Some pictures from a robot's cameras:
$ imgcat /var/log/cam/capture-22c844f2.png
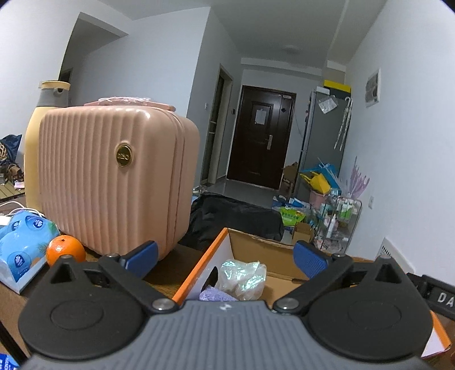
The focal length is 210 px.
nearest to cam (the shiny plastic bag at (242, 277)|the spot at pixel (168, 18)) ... the shiny plastic bag at (242, 277)
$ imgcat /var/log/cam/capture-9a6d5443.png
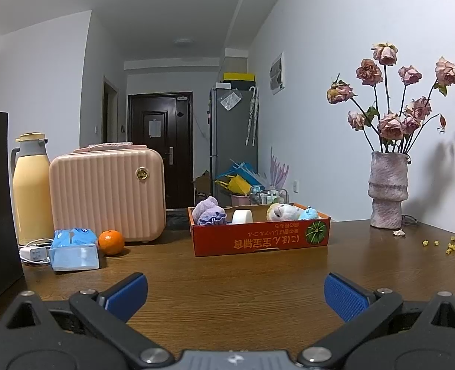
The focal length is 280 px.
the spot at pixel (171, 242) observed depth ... 0.69 m
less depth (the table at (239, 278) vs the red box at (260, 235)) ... the table
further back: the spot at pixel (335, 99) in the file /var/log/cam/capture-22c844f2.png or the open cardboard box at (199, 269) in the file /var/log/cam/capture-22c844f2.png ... the spot at pixel (335, 99) in the file /var/log/cam/capture-22c844f2.png
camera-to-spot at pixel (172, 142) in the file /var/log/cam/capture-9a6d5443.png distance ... 4.90 m
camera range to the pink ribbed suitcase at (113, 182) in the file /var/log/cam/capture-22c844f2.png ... 0.24 m
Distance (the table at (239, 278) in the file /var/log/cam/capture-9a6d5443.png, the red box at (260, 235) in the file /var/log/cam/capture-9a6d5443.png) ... 0.15 m
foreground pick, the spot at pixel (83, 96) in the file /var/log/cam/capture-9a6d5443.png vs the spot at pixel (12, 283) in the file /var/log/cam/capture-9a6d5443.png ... the spot at pixel (12, 283) in the file /var/log/cam/capture-9a6d5443.png
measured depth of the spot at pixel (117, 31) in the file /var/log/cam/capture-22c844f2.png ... 2.26 m
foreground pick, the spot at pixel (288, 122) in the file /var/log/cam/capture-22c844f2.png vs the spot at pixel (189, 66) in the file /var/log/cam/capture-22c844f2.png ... the spot at pixel (189, 66) in the file /var/log/cam/capture-22c844f2.png
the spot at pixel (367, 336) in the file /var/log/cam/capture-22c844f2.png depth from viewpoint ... 0.04 m
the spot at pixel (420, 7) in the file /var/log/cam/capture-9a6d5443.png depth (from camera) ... 0.69 m
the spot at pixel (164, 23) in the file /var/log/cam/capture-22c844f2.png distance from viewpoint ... 2.21 m
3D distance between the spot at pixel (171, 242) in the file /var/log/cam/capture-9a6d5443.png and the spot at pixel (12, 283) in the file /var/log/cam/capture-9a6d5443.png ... 0.41 m
